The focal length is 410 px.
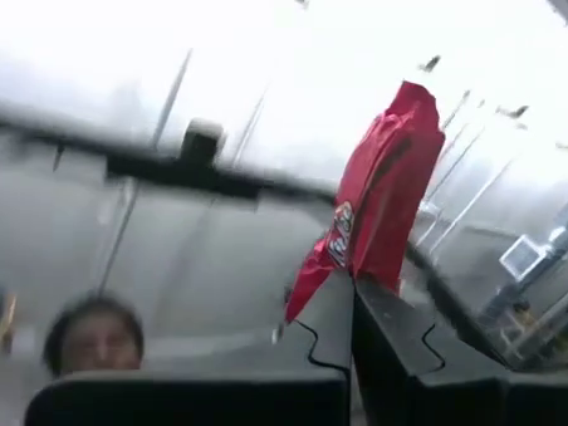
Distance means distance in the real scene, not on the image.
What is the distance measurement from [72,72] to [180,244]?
3.435 ft

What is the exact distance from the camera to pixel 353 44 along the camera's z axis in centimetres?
179.6

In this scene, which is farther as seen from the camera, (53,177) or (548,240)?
(548,240)

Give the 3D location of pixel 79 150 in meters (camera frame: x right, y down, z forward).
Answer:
(-0.374, -0.116, 0.775)

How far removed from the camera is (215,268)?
2609 millimetres

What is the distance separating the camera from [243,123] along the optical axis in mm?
1978

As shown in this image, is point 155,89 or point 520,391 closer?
point 520,391

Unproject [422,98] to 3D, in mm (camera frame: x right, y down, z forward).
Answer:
(34, -28, 97)

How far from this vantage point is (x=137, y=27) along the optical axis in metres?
1.590

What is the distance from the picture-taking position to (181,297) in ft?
8.823

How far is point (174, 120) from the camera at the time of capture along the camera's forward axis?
190.0 centimetres

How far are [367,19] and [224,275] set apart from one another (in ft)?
5.697

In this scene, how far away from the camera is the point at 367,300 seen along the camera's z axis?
0.275ft

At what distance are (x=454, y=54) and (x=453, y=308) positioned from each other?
1600 millimetres

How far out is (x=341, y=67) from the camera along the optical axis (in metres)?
1.867

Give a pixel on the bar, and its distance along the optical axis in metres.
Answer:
[383, 163], 0.099 metres

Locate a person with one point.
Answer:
(94, 333)

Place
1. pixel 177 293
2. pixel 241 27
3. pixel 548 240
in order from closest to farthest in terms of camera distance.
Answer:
pixel 241 27
pixel 177 293
pixel 548 240

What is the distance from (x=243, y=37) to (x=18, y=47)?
82.9cm
